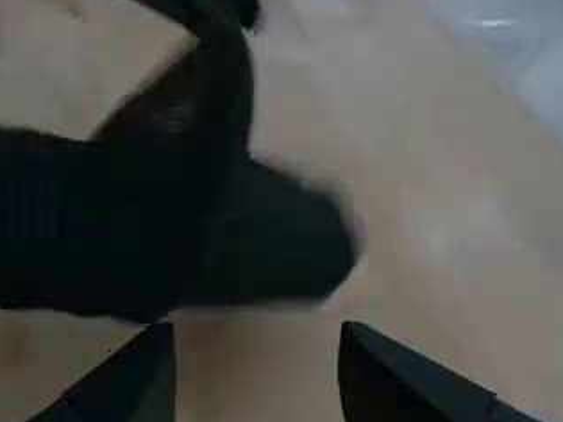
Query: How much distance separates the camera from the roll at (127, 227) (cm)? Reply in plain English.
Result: From where the picture was taken, the roll at (127, 227) is about 11.9 centimetres away.
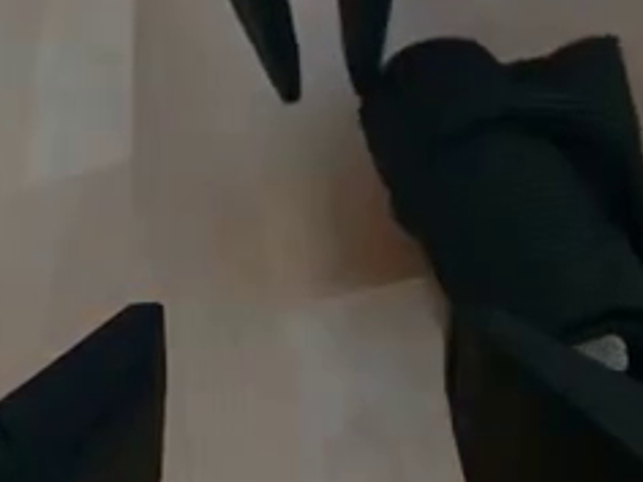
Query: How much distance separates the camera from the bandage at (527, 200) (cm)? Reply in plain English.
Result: From where the picture was taken, the bandage at (527, 200) is about 21.0 centimetres away.
